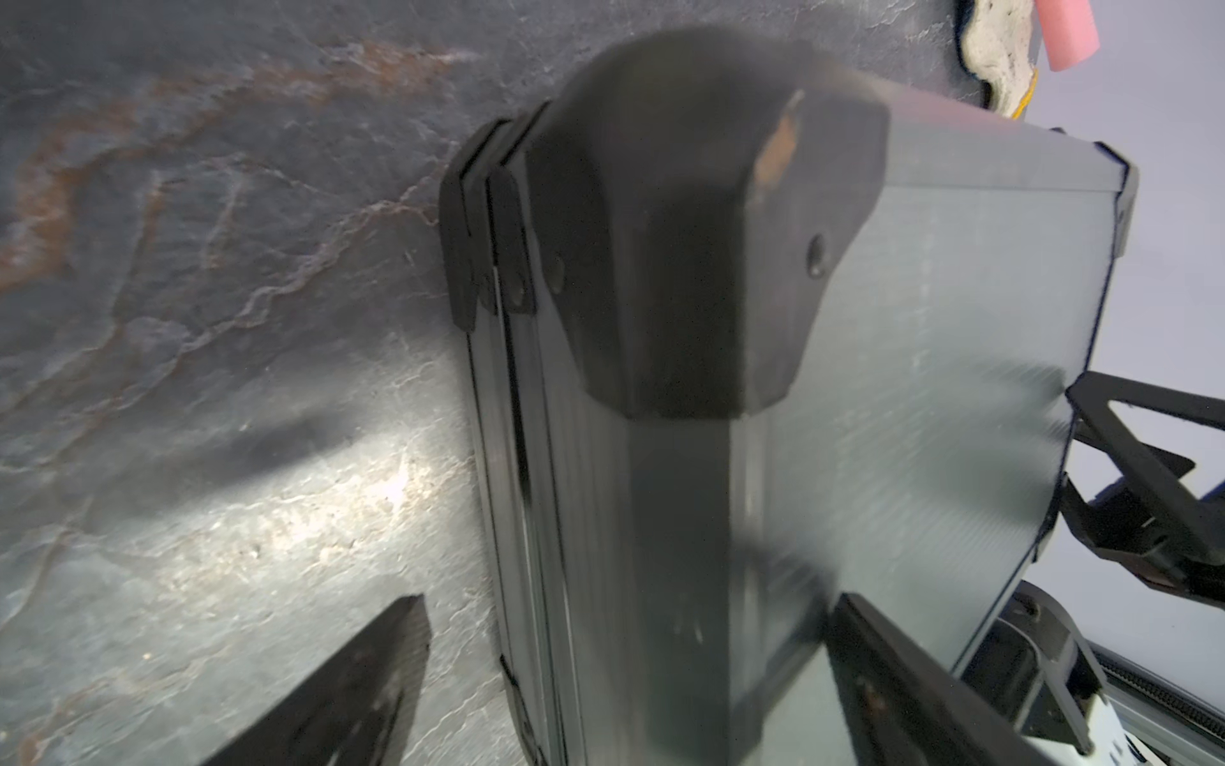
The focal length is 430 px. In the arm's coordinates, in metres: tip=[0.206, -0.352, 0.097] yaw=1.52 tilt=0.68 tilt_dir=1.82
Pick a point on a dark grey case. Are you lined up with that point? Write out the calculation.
Dark grey case: pixel (818, 198)
Where the gripper would land if lowered straight down: (486, 476)
Error right in the picture ≈ 0.012 m
Error up in the picture ≈ 0.081 m
Picture right, in the arm's axes = (cos(yaw), sin(yaw)) = (cos(1.52), sin(1.52)) = (0.051, 0.999)
Picture up, in the arm's axes = (-sin(yaw), cos(yaw)) = (-0.999, 0.051)
Move = error right × picture right + error up × picture up = 0.012 × (0.051, 0.999) + 0.081 × (-0.999, 0.051) = (-0.080, 0.016) m
Goal = tip + move = (0.206, -0.352) + (-0.080, 0.016) = (0.126, -0.336) m
Length of the move = √((-0.080)² + 0.016²) = 0.082 m
Lined up (within 0.02 m)? 0.082 ≥ 0.02, so no
